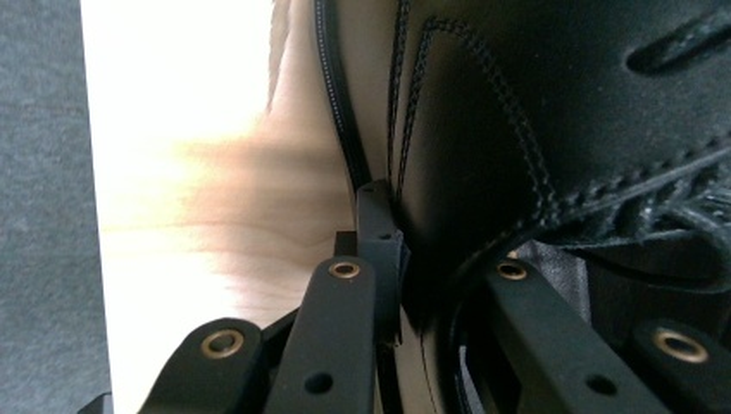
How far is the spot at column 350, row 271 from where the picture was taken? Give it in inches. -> 3.1 inches.
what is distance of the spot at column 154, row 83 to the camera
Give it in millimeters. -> 160 millimeters.
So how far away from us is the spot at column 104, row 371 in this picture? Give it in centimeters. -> 83.5 centimeters.
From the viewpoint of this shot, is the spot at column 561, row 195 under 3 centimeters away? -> Nope.
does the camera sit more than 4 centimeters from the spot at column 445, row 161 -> Yep.
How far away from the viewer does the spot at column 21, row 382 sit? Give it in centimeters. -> 78.7 centimeters.
